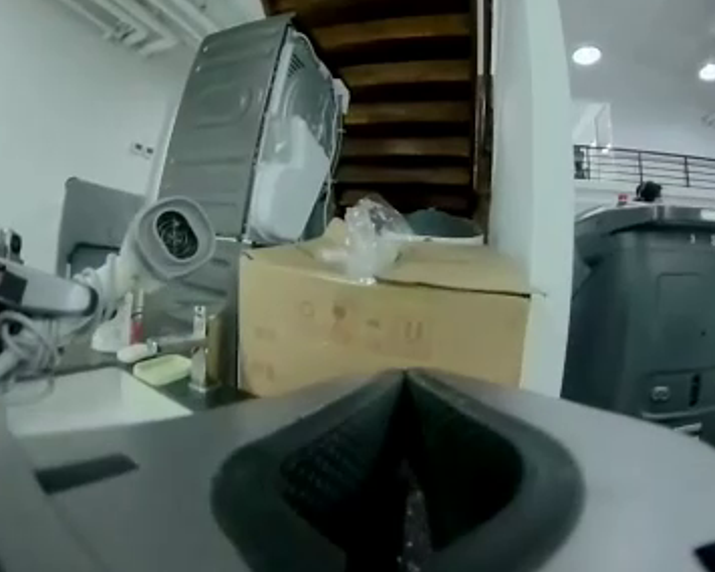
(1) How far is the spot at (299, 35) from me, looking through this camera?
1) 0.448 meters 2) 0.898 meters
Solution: 2)
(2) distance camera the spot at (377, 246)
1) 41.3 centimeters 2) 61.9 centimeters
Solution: 2)
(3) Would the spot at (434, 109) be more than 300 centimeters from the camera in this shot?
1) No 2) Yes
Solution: 1)
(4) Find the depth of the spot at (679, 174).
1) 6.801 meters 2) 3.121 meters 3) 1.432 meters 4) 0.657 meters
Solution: 2)
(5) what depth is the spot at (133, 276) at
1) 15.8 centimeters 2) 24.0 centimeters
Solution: 2)
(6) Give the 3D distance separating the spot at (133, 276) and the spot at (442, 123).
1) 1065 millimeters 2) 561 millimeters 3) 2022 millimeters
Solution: 3)
